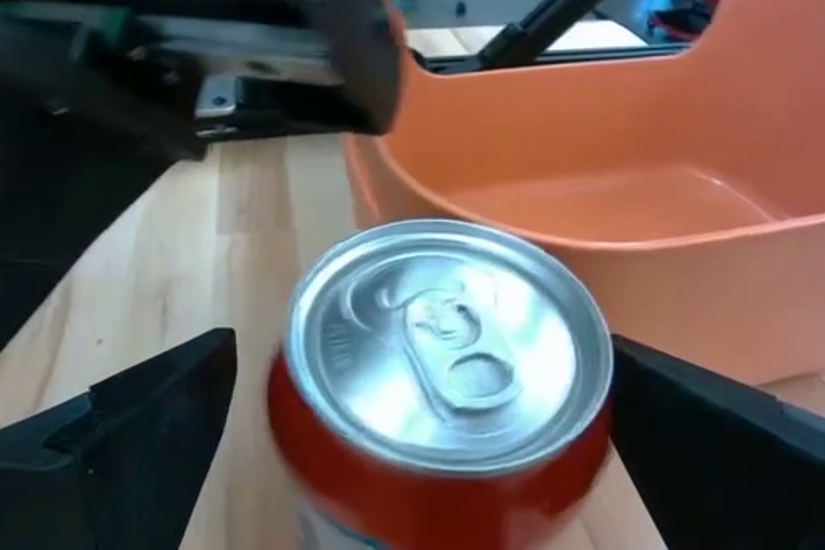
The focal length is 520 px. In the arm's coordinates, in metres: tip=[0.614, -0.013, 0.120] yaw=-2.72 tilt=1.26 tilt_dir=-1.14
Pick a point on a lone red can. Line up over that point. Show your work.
Lone red can: at (445, 372)
Spot straight below the gripper: (417, 357)
Gap right in the picture ≈ 0.003 m
Gap up in the picture ≈ -0.019 m
Picture right, in the arm's axes = (cos(yaw), sin(yaw)) = (cos(-2.72), sin(-2.72)) = (-0.912, -0.409)
Picture up, in the arm's axes = (-sin(yaw), cos(yaw)) = (0.409, -0.912)
Move = gap right × picture right + gap up × picture up = 0.003 × (-0.912, -0.409) + (-0.019) × (0.409, -0.912) = (-0.011, 0.016) m
New position = tip + move = (0.614, -0.013) + (-0.011, 0.016) = (0.603, 0.003) m
Length of the move = √((-0.011)² + 0.016²) = 0.019 m
Lined up before the move (within 0.02 m)? 0.019 < 0.02, so yes
